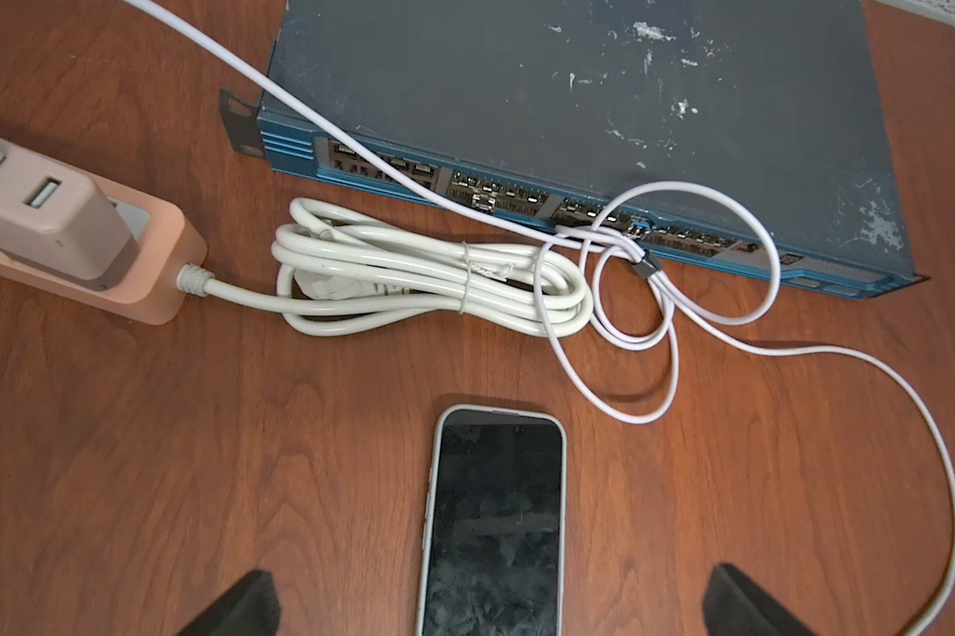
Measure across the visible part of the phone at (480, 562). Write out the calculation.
Real size ≈ 7.2 cm
Opposite edges: (423, 559), (562, 568)
Size in the image = sqrt((562 - 423)^2 + (568 - 559)^2) = 139 px
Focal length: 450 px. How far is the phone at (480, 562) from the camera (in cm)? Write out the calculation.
Distance = focal length * real size / size in the image = 450 * 7.2 / 139 = 23.3 cm
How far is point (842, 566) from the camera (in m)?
0.294
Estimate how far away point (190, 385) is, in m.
0.217
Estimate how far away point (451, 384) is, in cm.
25.2
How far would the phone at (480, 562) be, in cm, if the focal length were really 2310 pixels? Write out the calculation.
Distance = focal length * real size / size in the image = 2310 * 7.2 / 139 = 119.7 cm
